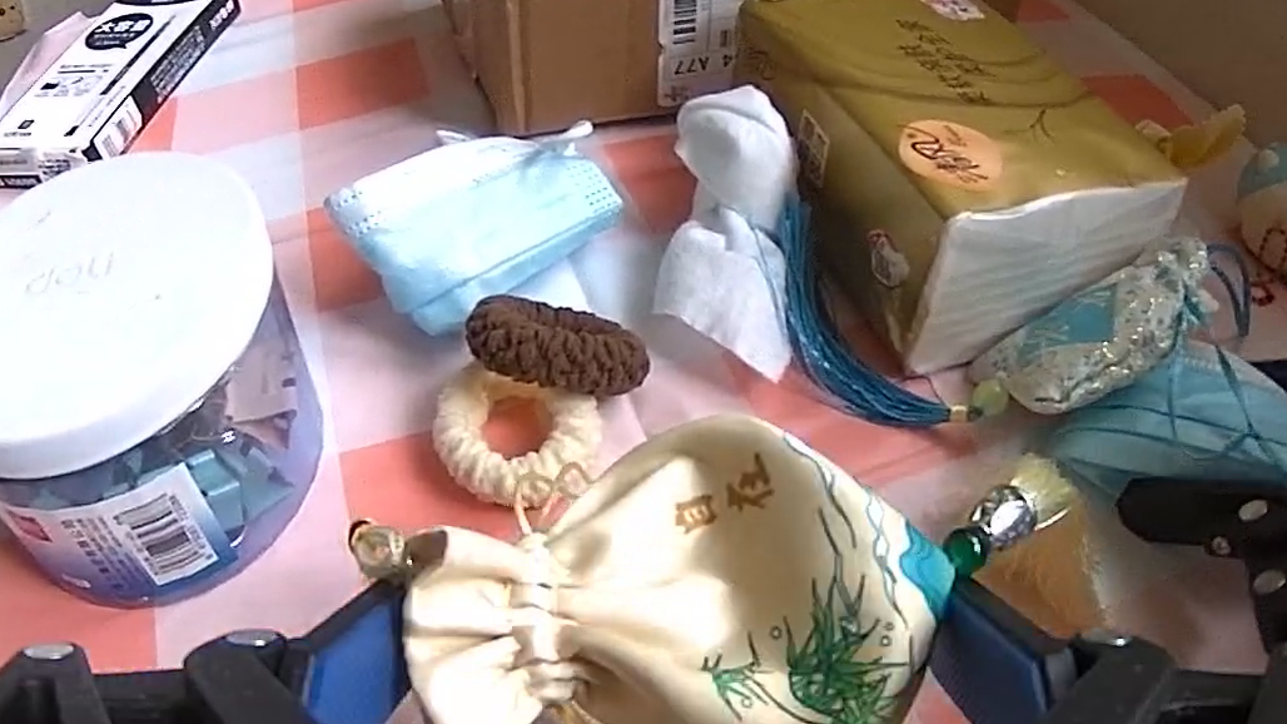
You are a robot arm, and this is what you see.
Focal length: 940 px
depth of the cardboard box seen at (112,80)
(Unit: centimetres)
approximately 33.7 cm
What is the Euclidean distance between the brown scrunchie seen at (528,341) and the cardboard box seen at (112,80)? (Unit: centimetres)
approximately 26.7 cm
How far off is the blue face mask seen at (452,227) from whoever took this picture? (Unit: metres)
approximately 0.251 m
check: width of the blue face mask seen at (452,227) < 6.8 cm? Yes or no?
yes
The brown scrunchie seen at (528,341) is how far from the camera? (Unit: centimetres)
approximately 22.2 cm
